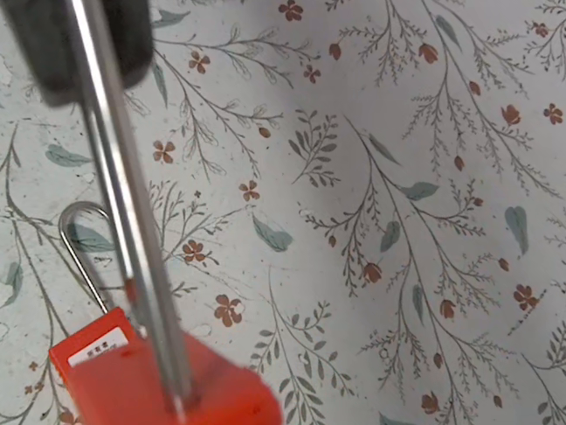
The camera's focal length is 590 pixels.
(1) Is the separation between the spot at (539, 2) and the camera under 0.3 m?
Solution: No.
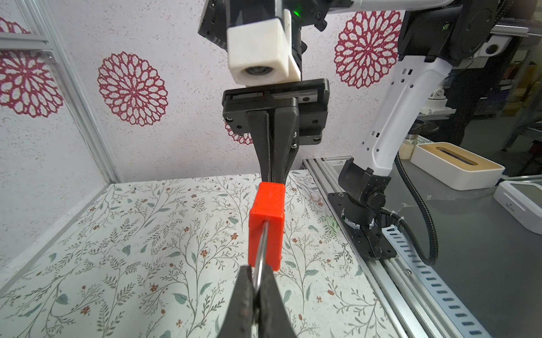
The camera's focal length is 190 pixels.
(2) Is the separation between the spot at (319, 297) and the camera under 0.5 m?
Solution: Yes.
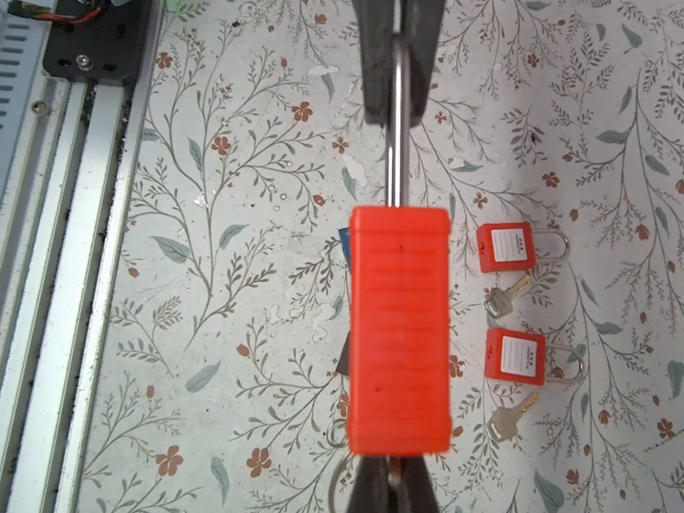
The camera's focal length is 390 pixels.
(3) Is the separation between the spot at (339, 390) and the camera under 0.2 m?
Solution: No.
